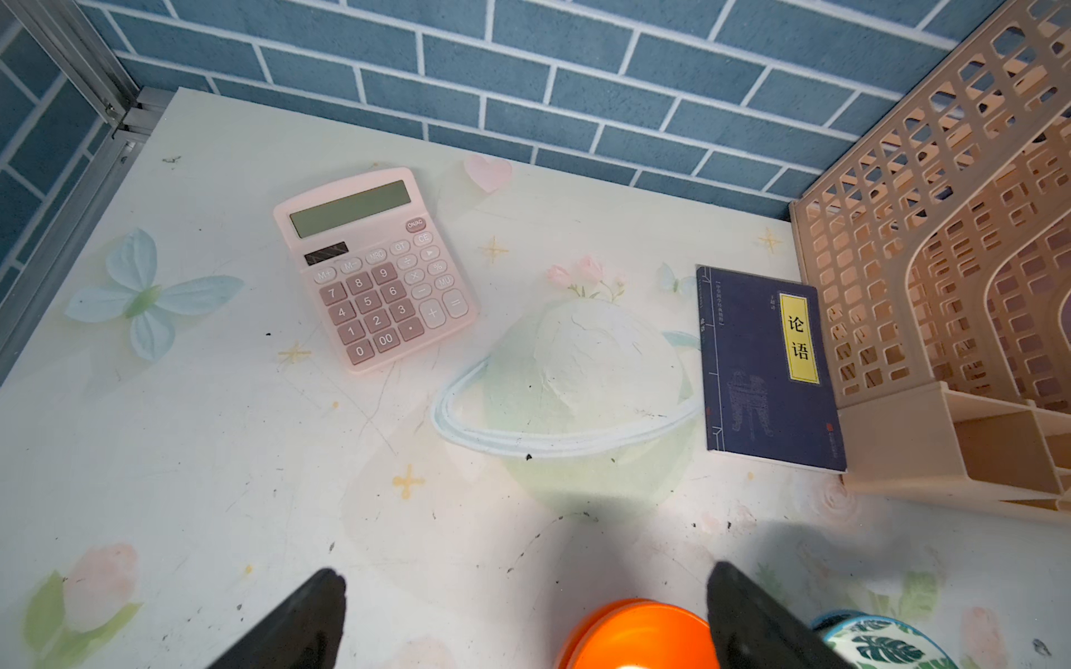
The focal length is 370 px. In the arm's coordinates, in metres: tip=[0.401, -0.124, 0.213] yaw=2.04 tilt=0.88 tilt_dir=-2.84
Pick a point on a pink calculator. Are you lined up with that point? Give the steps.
Pink calculator: pixel (377, 267)
Spot straight below the gripper: (469, 541)
Error right in the image ≈ -0.090 m
Error up in the image ≈ 0.195 m
Image right, in the arm's axes = (cos(yaw), sin(yaw)) = (cos(2.04), sin(2.04)) = (-0.452, 0.892)
Image up, in the arm's axes = (-sin(yaw), cos(yaw)) = (-0.892, -0.452)
Move = error right * image right + error up * image up = -0.090 * (-0.452, 0.892) + 0.195 * (-0.892, -0.452) = (-0.133, -0.168) m
Goal = tip + move = (0.401, -0.124) + (-0.133, -0.168) = (0.268, -0.292) m
Length of the move = sqrt((-0.133)^2 + (-0.168)^2) = 0.214 m
Lined up (within 0.02 m)? 0.214 >= 0.02, so no
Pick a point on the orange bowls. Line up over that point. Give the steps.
Orange bowls: pixel (637, 636)
Spot straight below the gripper: (469, 541)
Error right in the image ≈ 0.108 m
Error up in the image ≈ -0.052 m
Image right, in the arm's axes = (cos(yaw), sin(yaw)) = (cos(2.04), sin(2.04)) = (-0.452, 0.892)
Image up, in the arm's axes = (-sin(yaw), cos(yaw)) = (-0.892, -0.452)
Move = error right * image right + error up * image up = 0.108 * (-0.452, 0.892) + (-0.052) * (-0.892, -0.452) = (-0.002, 0.120) m
Goal = tip + move = (0.401, -0.124) + (-0.002, 0.120) = (0.399, -0.004) m
Length of the move = sqrt((-0.002)^2 + 0.120^2) = 0.120 m
Lined up before moving (within 0.02 m)? 0.120 >= 0.02, so no
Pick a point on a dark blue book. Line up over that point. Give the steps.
Dark blue book: pixel (765, 365)
Spot straight below the gripper: (469, 541)
Error right in the image ≈ 0.279 m
Error up in the image ≈ 0.145 m
Image right, in the arm's axes = (cos(yaw), sin(yaw)) = (cos(2.04), sin(2.04)) = (-0.452, 0.892)
Image up, in the arm's axes = (-sin(yaw), cos(yaw)) = (-0.892, -0.452)
Move = error right * image right + error up * image up = 0.279 * (-0.452, 0.892) + 0.145 * (-0.892, -0.452) = (-0.255, 0.183) m
Goal = tip + move = (0.401, -0.124) + (-0.255, 0.183) = (0.146, 0.059) m
Length of the move = sqrt((-0.255)^2 + 0.183^2) = 0.314 m
Lined up before moving (within 0.02 m)? 0.314 >= 0.02, so no
